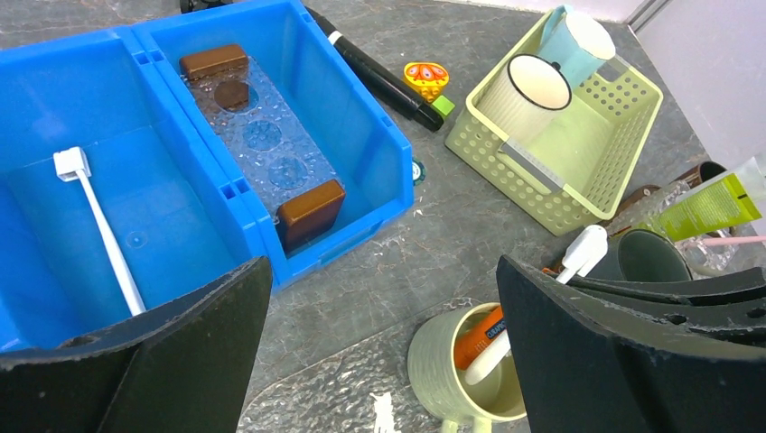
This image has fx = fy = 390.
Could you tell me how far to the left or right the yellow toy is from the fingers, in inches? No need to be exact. 2 inches right.
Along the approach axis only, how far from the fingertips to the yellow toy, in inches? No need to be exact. 15 inches.
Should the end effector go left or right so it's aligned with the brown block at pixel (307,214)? Left.
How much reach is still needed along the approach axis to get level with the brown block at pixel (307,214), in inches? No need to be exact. 5 inches.
